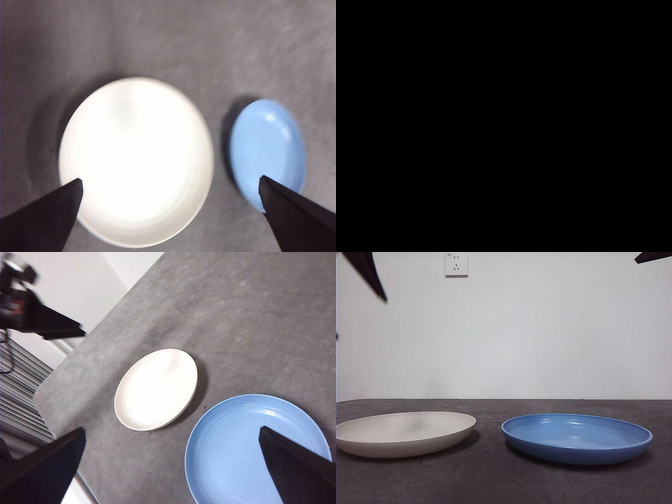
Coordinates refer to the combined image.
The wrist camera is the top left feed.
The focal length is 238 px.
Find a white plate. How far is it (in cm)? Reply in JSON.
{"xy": [136, 160], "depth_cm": 31.3}
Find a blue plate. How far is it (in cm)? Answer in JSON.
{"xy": [269, 147], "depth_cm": 44.8}
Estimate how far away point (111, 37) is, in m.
0.318
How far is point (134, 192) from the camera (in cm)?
30.6
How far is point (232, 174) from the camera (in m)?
0.389
